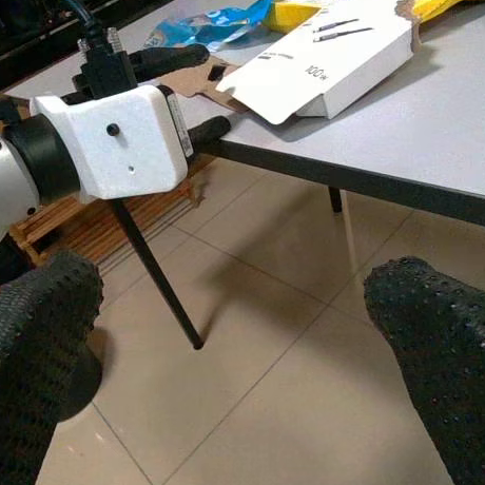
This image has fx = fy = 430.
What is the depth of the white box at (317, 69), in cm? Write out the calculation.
Real size: about 11.5 cm
Opposite edges: (257, 112), (411, 5)
Apparent size = sqrt((411 - 257)^2 + (112 - 5)^2) = 188 px
Distance from the camera = focal length * real size / apparent size = 430 * 11.5 / 188 = 26.3 cm
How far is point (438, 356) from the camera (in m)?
0.08
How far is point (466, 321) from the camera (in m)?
0.07
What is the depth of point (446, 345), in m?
0.07
